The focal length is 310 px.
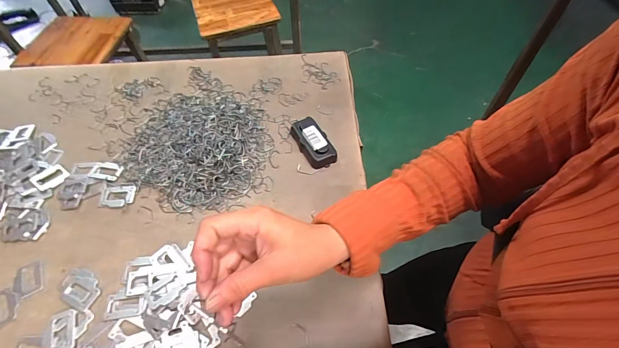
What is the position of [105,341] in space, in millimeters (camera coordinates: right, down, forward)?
(-265, 217, 407)

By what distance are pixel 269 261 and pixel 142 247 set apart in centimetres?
33.6

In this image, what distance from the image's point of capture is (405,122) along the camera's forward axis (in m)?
1.753

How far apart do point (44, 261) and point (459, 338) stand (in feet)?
1.951

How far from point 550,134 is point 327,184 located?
0.329m

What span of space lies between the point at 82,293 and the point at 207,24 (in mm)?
1008

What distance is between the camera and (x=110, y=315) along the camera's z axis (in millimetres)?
423

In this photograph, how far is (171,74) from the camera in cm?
71.2

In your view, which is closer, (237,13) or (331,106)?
(331,106)

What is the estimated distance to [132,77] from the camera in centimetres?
70.4

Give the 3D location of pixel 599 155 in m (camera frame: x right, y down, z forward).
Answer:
(0.179, -0.012, 0.193)

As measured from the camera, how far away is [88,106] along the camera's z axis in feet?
2.166

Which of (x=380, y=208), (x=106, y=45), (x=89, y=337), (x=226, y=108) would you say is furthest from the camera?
(x=106, y=45)

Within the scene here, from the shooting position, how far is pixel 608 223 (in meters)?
0.191

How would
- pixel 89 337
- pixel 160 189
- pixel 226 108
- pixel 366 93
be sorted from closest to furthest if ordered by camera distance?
1. pixel 89 337
2. pixel 160 189
3. pixel 226 108
4. pixel 366 93

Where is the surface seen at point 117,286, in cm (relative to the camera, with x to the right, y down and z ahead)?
(-27.4, 16.1, 44.7)

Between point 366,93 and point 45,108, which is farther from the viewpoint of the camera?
point 366,93

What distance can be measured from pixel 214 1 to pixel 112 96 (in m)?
0.785

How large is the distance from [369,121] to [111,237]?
1.431 metres

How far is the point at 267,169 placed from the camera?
55.5 cm

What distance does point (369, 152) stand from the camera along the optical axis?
5.186 feet

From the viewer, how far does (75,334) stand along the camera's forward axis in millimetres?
414

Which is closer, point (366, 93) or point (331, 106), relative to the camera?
point (331, 106)
